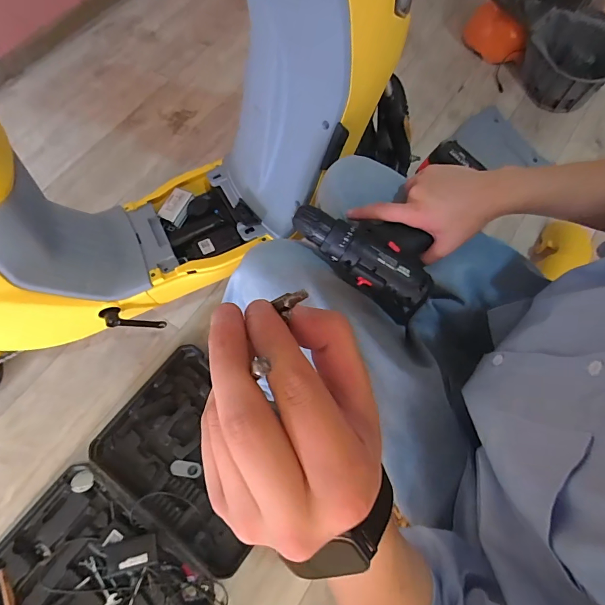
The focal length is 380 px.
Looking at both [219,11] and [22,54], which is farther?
[219,11]

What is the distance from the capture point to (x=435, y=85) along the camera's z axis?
1.307 metres

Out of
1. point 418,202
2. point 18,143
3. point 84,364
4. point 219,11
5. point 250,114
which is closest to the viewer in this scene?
point 418,202

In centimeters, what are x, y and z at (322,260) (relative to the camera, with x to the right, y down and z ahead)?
(2.4, -5.1, 45.1)

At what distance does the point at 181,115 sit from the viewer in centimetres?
118.6

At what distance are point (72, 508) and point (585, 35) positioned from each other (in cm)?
193.3

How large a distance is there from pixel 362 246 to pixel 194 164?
898 mm

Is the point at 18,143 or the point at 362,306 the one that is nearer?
the point at 362,306

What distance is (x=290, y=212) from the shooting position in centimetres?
71.7

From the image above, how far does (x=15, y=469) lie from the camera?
0.840 m

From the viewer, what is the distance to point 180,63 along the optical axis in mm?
1290

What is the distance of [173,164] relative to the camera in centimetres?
114.8

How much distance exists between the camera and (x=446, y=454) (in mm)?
394

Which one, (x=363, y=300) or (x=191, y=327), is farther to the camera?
(x=191, y=327)

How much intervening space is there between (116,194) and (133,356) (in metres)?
0.496

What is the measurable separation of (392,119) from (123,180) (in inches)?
30.77

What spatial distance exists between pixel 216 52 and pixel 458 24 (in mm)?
880

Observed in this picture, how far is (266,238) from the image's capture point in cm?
74.6

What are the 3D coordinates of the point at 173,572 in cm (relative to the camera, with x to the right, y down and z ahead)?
(-26.0, 54.6, 76.0)

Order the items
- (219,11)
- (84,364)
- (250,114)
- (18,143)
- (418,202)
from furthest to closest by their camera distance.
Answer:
(219,11)
(18,143)
(84,364)
(250,114)
(418,202)

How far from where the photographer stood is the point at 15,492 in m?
0.820

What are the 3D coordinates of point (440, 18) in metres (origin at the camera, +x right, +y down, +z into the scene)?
(0.516, -1.062, 1.408)

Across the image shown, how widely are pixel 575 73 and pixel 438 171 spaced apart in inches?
49.64
